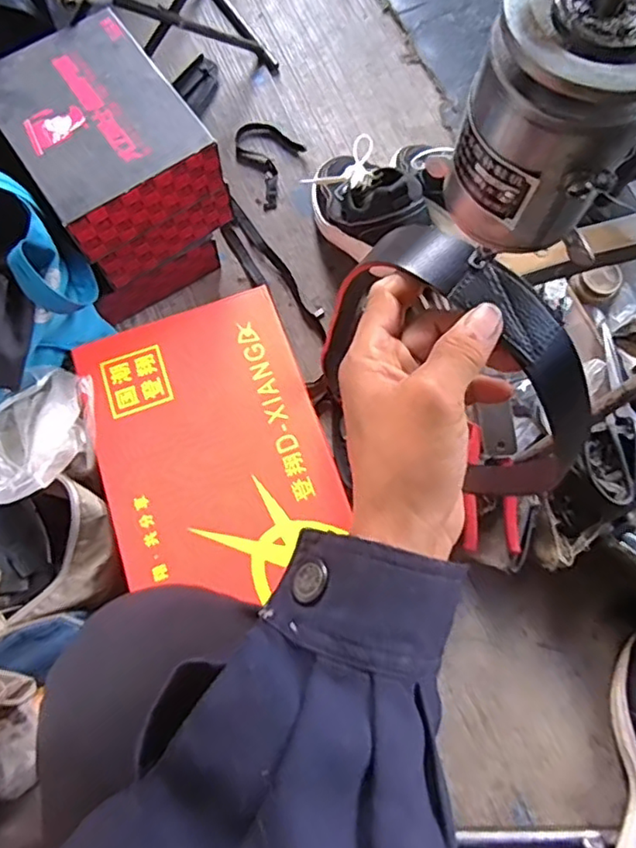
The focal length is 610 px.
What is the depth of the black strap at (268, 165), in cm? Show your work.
Endpoints: (300, 143), (264, 211)
Actual size ~ 10.7 cm
Size in the image = sqrt((300 - 264)**2 + (211 - 143)**2) = 77 px
Distance from the camera = focal length * actual size / size in the image = 610 * 10.7 / 77 = 84.8 cm
